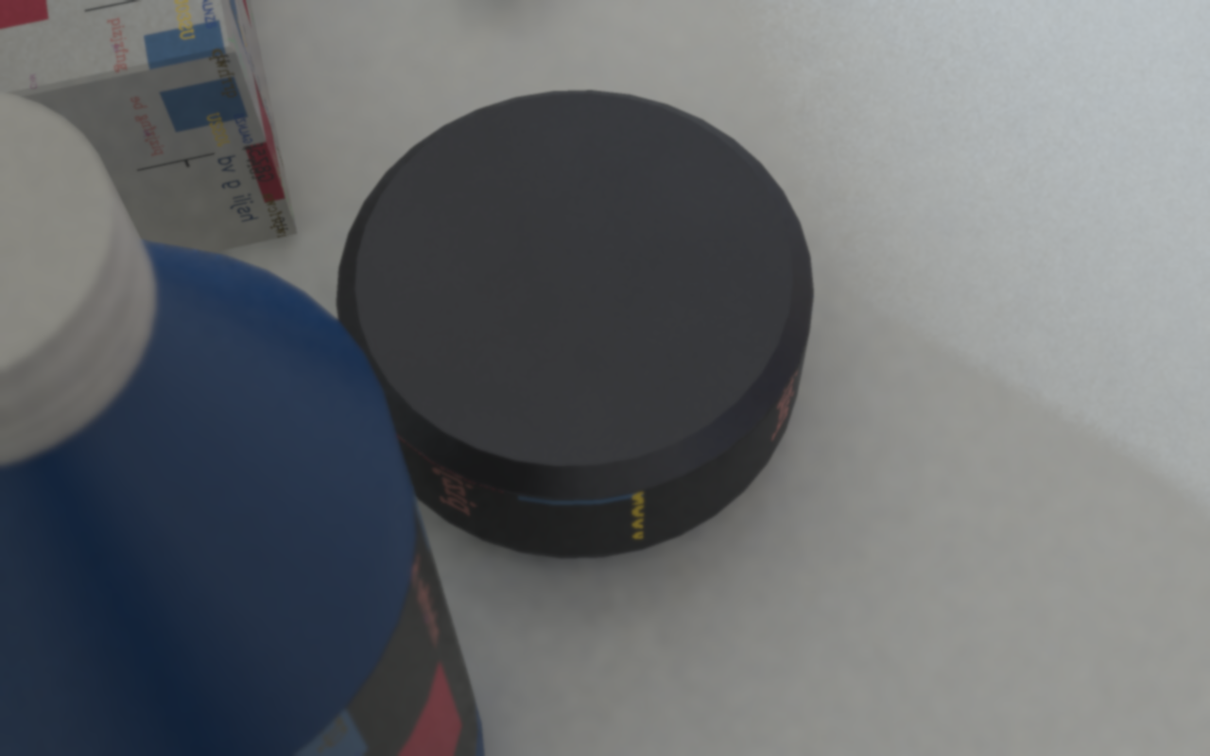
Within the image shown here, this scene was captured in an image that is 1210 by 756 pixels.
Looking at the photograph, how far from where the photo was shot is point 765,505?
0.973ft

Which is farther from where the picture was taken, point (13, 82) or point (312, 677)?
point (13, 82)

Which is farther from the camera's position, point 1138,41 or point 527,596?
point 1138,41

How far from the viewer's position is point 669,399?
26.8 centimetres

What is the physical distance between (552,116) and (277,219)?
0.207 feet

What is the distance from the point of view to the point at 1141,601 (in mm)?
287

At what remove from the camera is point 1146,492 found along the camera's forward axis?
297 mm

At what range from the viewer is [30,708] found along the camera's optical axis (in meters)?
0.154

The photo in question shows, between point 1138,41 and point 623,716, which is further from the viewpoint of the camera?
point 1138,41

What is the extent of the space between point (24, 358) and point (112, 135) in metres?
0.173

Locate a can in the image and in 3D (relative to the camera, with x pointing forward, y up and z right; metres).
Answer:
(579, 319), at (0.276, 0.010, -0.004)

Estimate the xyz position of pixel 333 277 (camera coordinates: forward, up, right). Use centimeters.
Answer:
(32.2, 2.0, -5.5)

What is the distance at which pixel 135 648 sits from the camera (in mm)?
152

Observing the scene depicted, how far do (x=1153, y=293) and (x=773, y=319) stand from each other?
90 mm

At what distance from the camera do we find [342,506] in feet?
0.542

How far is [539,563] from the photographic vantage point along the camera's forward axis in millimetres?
292

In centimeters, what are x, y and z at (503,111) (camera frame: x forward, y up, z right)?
(29.7, 5.0, -1.9)

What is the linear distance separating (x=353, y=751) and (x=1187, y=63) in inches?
9.67
